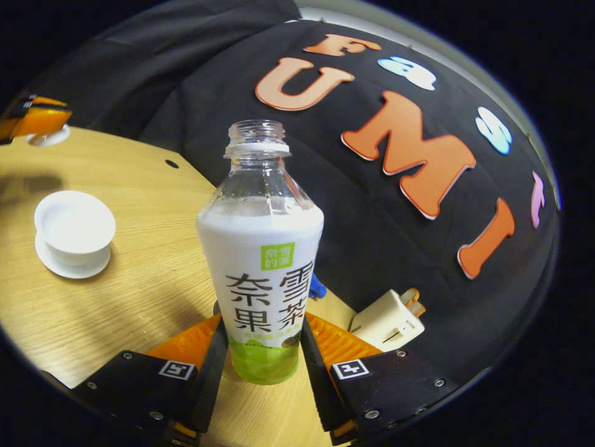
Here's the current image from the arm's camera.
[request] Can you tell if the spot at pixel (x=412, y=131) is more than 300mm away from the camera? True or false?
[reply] true
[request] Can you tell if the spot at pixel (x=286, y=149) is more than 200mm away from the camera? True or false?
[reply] false
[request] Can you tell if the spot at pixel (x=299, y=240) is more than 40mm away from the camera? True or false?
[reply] true
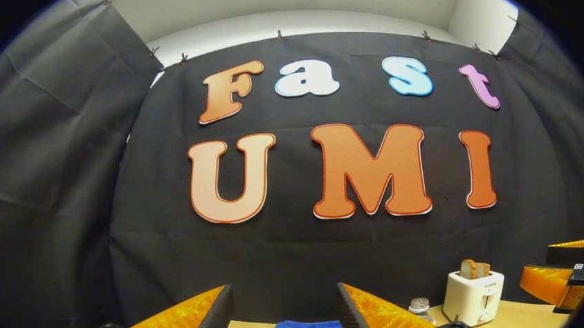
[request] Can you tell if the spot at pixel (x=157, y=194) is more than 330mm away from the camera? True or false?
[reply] true
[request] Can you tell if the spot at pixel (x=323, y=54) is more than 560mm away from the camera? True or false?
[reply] true
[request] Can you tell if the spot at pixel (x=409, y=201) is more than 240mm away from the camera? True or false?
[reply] true
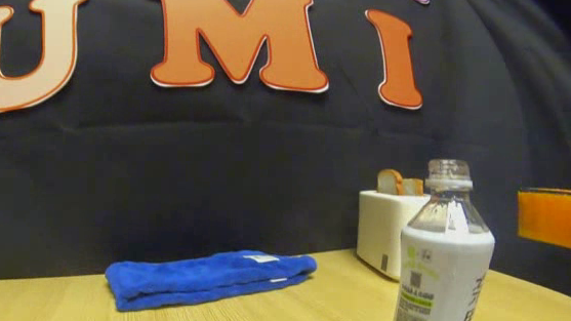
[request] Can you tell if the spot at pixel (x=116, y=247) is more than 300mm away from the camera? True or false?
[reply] true
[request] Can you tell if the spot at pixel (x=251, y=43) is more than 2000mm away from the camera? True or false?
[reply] false
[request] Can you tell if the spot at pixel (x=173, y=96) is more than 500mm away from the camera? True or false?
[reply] true
